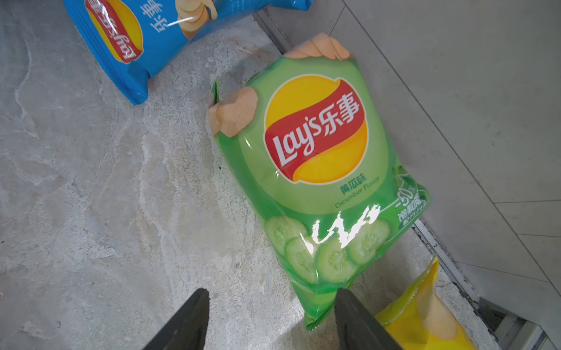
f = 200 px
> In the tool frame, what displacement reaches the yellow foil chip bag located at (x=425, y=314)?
Right by 12.5 cm, down by 7.3 cm and forward by 3.8 cm.
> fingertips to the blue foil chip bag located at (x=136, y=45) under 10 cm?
No.
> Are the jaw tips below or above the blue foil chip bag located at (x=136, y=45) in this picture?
Below.
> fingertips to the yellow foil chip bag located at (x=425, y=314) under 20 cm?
Yes.
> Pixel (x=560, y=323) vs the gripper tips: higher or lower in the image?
Lower.
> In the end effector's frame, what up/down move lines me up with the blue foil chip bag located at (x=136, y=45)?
Up by 11.1 cm.
